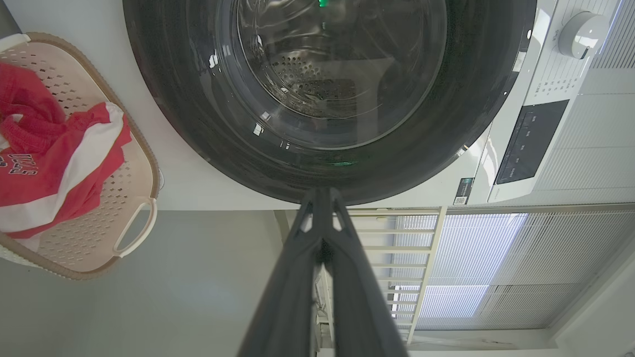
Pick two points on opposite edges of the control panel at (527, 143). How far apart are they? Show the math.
Actual size ≈ 15.6 cm
Edge pixels: (510, 182), (546, 103)
Size in pixels = √((546 − 510)² + (182 − 103)²) = 87 px
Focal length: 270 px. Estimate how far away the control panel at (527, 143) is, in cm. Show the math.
Depth = focal length × actual size ÷ size in pixels = 270 × 15.6 ÷ 87 = 48.4 cm
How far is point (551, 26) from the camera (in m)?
0.36
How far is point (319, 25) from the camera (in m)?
0.39
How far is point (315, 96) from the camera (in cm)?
44.3
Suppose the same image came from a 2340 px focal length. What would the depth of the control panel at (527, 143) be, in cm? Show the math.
Depth = focal length × actual size ÷ size in pixels = 2340 × 15.6 ÷ 87 = 419.6 cm
